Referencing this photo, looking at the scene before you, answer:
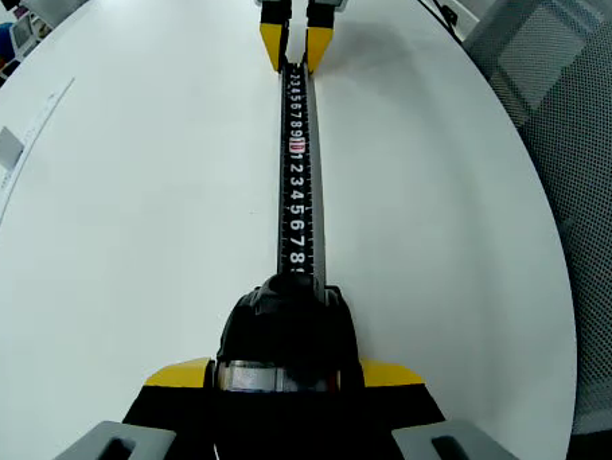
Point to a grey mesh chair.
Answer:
(609,136)

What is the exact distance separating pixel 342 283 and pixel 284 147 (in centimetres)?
10.3

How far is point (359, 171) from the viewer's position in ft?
0.636

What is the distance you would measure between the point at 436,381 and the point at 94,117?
15.92 inches

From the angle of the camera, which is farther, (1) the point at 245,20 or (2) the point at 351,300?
(1) the point at 245,20

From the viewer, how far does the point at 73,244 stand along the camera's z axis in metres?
0.182

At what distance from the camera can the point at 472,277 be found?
0.160 m

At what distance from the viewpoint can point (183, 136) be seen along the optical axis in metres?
0.218

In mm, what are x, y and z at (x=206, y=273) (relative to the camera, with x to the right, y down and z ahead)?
(-62, 27, 169)

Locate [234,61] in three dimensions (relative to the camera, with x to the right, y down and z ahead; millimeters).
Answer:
(-75, -180, 261)

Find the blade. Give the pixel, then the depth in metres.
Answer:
(297, 172), 0.189 metres

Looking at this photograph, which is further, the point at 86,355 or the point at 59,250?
the point at 59,250

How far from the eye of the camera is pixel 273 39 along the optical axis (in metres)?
0.211

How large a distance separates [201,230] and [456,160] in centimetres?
19.5

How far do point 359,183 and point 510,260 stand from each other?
0.122 m

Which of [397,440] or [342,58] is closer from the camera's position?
[397,440]

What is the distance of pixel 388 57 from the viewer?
0.253 metres

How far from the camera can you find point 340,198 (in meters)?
0.186

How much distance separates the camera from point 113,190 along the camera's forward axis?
0.659 ft
